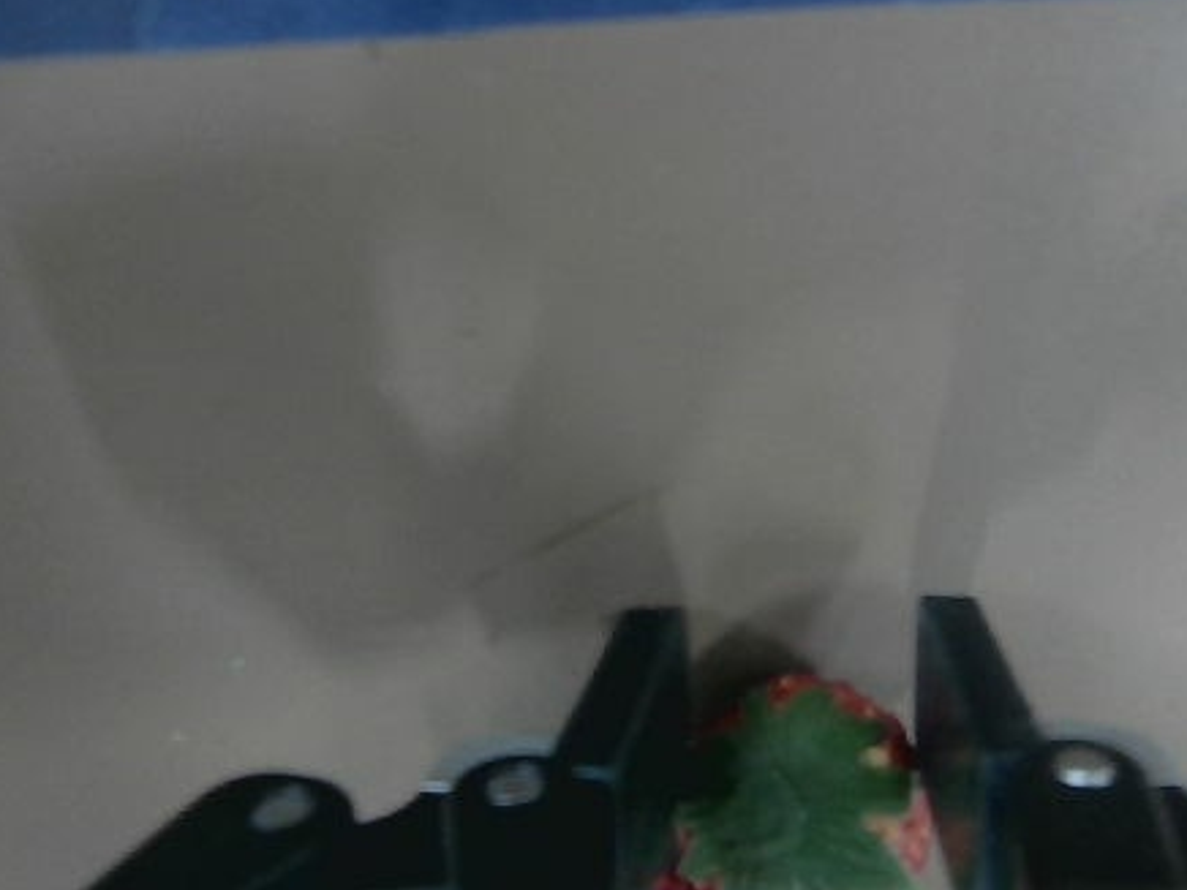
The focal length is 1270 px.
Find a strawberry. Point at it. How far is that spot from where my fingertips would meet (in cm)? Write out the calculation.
Where the fingertips would meet: pixel (793, 675), depth ≈ 15.9 cm
Strawberry: pixel (804, 826), depth ≈ 14.1 cm
Ahead = object depth - fingertip depth = 14.1 - 15.9 = -1.8 cm
Right of the fingertips ≈ 0.0 cm
Down from the fingertips ≈ 1.2 cm
Total distance = sqrt(ahead^2 + right^2 + down^2) = sqrt((-1.8)^2 + 0.0^2 + 1.2^2) = 2.2 cm
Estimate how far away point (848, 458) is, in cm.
14.3
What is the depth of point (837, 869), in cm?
14.0
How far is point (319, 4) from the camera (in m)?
0.098
